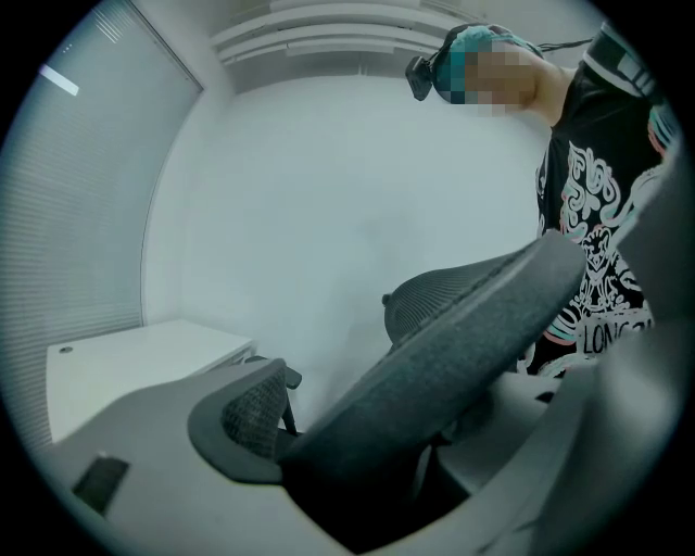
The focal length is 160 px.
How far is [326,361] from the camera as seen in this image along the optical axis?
741 millimetres

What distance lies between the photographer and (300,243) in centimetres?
74.3

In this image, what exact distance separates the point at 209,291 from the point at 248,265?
1.056 ft

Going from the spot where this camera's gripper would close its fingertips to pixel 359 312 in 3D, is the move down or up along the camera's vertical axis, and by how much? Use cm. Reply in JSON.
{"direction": "down", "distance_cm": 10.2}

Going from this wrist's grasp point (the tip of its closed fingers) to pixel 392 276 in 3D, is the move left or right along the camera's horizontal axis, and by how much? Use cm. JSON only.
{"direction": "right", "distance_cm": 19.1}

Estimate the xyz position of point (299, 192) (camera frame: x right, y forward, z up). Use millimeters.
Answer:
(-241, 737, 420)

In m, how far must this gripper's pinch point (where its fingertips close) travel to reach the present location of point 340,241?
0.661

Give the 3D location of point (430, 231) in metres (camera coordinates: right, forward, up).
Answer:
(0.388, 0.712, 0.218)

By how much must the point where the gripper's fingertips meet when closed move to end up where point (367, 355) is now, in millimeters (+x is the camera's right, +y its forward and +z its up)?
(84, 623, -316)

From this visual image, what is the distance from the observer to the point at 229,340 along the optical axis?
2.012ft

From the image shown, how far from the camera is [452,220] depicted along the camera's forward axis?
706 mm

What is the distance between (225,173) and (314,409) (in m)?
1.467

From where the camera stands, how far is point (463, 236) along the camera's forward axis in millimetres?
705

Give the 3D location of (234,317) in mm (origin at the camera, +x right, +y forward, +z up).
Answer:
(-616, 770, -215)

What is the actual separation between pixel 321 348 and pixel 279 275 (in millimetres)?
403

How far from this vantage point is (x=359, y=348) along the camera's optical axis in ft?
2.409

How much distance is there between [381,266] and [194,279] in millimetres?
1079

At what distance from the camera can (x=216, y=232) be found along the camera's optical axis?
76.4 centimetres

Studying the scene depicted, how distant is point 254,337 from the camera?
2.493 feet

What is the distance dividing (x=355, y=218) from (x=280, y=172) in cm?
48.1

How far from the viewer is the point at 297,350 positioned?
0.747 meters

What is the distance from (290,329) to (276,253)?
374 mm
